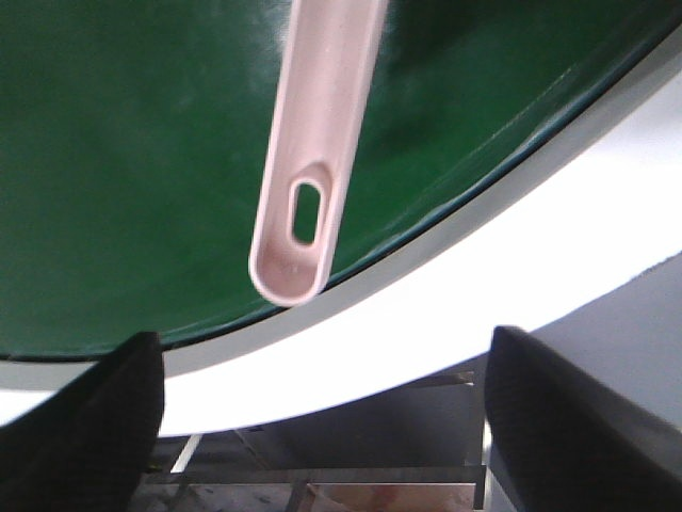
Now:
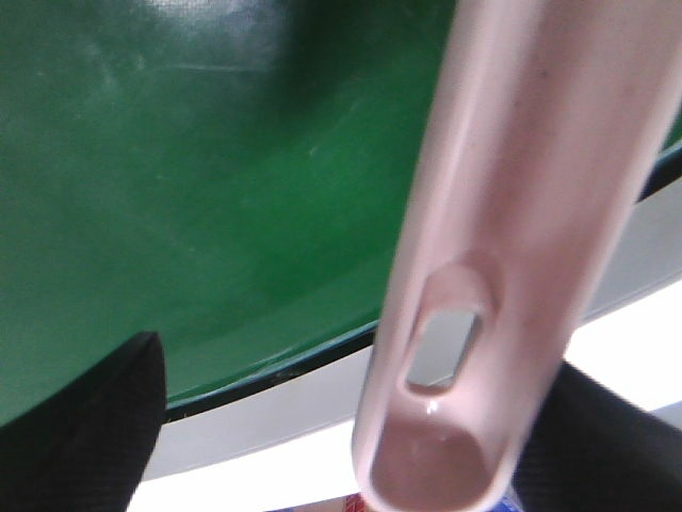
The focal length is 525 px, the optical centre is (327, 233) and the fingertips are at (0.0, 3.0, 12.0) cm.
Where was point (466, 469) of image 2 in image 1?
[307, 279]
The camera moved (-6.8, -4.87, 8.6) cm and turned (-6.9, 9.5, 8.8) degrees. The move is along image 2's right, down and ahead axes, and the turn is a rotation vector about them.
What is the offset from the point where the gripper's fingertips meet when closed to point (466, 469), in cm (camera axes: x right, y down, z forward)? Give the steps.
Same point in image 1: (307, 279)
Lens distortion: small
Corrected for the turn = (307, 279) rotated by (6.9, -9.5, -8.8) degrees = (222, 225)
Parallax in x = 222 − 466 = -244 px
Pixels from centre = 222 − 327 = -105 px
Depth = (focal length × move right − pixels from centre × move ahead) / parallax = (525 × (-6.8) − (-105) × 8.6) / (-244) = (-3570 − (-903)) / (-244) = -2667 / (-244) = 10.9 cm
Right of the camera = (x − centre x) × depth / focal length = (466 − 327) × 10.9 / 525 = 2.9 cm
Down from the camera = (y − centre y) × depth / focal length = (469 − 233) × 10.9 / 525 = 4.9 cm
Offset = (right, down, depth) − fingertips = (2.9, 4.9, 10.9) − (0.0, 3.0, 12.0) = (2.9, 1.9, -1.1) cm
Between the fingers? maybe
